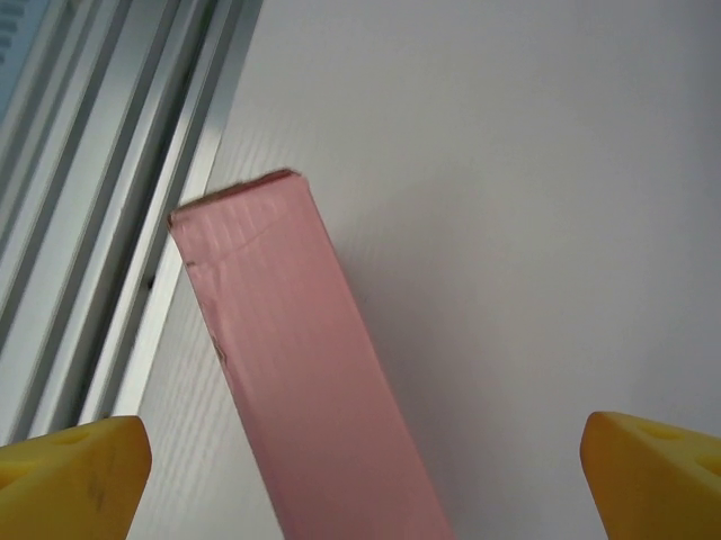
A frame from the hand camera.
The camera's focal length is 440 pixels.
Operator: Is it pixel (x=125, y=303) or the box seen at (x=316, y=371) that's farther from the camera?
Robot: Pixel (x=125, y=303).
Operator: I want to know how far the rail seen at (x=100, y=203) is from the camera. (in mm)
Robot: Approx. 240 millimetres.
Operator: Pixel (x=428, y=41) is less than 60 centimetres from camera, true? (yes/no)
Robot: Yes.
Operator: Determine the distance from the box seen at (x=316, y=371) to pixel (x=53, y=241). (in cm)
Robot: Approx. 20 centimetres.
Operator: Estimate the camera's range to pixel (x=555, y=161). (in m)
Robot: Approx. 0.23 metres.
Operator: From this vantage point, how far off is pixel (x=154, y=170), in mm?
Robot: Approx. 253 millimetres.
